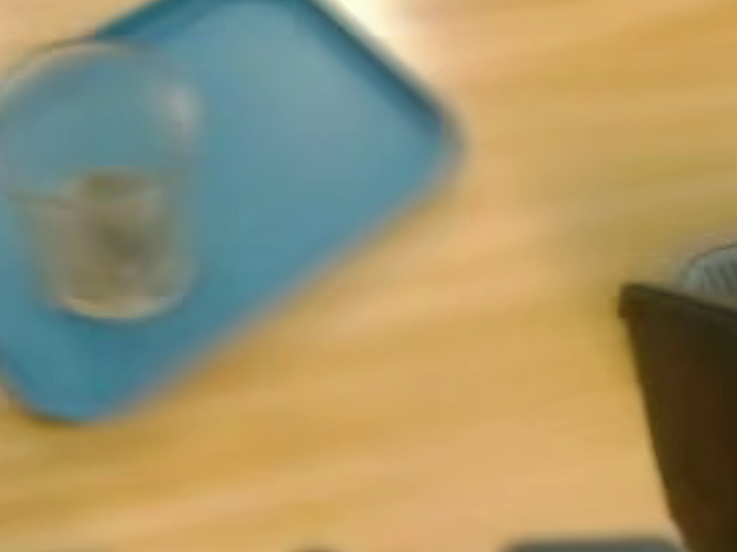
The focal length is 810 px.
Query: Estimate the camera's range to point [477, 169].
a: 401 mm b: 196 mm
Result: a
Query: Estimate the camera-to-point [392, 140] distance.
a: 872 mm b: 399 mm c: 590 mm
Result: b
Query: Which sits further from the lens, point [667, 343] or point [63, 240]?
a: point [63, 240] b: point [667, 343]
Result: a
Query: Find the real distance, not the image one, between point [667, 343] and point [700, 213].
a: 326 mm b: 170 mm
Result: a
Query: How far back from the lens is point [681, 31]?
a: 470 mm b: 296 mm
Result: a
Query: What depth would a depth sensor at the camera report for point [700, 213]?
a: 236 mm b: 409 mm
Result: b
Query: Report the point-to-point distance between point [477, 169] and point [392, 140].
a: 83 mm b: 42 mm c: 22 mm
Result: b
